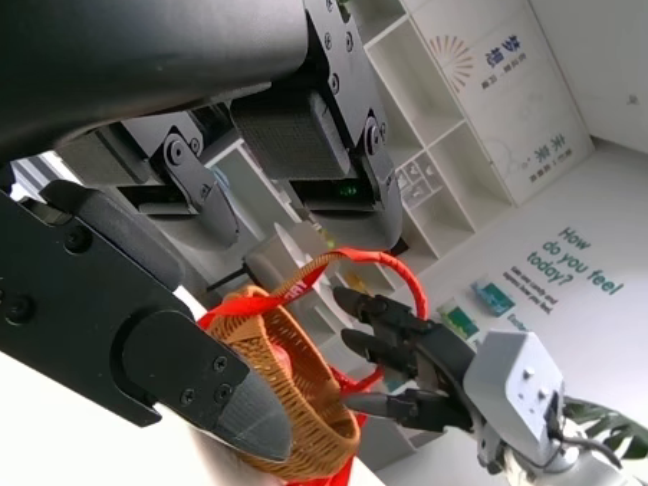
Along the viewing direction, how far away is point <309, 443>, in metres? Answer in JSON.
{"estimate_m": 0.43}
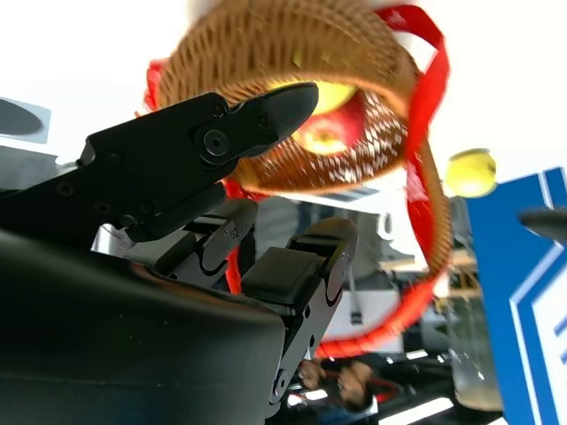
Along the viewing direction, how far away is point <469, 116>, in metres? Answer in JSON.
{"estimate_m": 0.43}
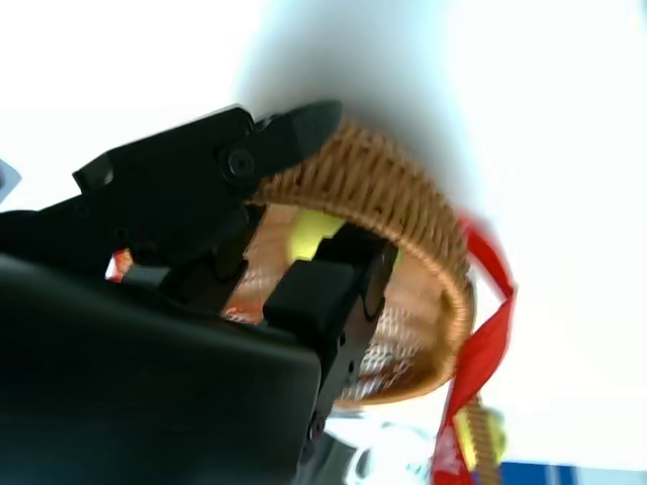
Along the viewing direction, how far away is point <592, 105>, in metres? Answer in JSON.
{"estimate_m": 0.18}
